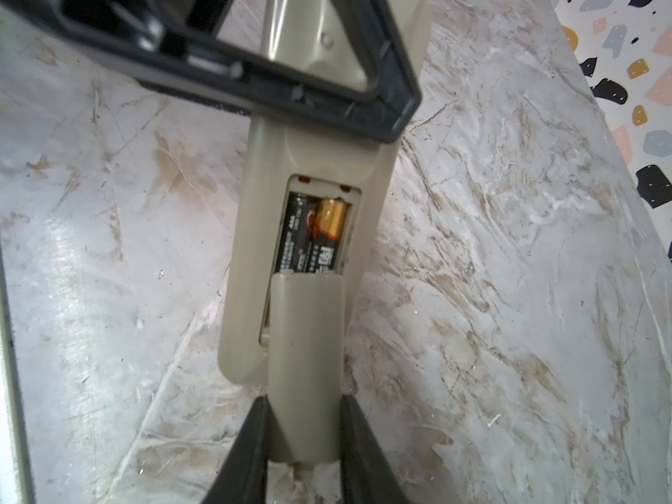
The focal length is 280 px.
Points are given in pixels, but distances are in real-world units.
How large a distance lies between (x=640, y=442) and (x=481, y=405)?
213 mm

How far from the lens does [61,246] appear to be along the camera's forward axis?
15.7cm

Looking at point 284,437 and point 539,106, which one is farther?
point 539,106

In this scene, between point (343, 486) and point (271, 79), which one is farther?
point (343, 486)

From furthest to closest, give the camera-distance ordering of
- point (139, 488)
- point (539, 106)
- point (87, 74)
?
point (539, 106)
point (87, 74)
point (139, 488)

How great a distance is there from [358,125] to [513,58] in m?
0.460

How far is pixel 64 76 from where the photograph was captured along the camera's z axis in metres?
0.177

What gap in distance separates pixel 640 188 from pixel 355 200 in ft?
2.026

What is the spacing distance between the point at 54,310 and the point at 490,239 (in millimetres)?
365

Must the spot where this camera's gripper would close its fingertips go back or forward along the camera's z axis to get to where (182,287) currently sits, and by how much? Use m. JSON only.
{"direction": "forward", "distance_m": 0.087}

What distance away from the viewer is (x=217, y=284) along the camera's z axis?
191mm

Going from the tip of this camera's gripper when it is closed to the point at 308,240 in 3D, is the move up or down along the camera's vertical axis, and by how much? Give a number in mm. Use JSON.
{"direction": "up", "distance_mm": 53}

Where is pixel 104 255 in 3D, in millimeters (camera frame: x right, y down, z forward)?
(-148, 2, 166)

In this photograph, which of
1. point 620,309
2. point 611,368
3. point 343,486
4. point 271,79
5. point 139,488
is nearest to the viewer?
point 271,79

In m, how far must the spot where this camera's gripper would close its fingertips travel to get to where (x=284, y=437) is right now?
0.012

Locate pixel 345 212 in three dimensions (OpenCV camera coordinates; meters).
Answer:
(0.002, -0.012, 0.092)

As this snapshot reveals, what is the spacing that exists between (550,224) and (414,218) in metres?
0.193

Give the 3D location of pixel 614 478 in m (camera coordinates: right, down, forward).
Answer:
(0.265, 0.204, 0.308)

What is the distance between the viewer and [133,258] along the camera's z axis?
0.172m

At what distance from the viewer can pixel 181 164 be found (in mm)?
198

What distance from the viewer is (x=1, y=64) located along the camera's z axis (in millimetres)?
163

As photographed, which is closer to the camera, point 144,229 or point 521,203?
point 144,229

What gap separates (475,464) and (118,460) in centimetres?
26.0

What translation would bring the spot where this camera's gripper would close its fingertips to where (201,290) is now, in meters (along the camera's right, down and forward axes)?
(-0.081, -0.025, 0.092)

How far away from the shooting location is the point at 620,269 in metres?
0.398

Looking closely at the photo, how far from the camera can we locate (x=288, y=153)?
3.18 inches

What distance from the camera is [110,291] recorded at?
0.163 metres
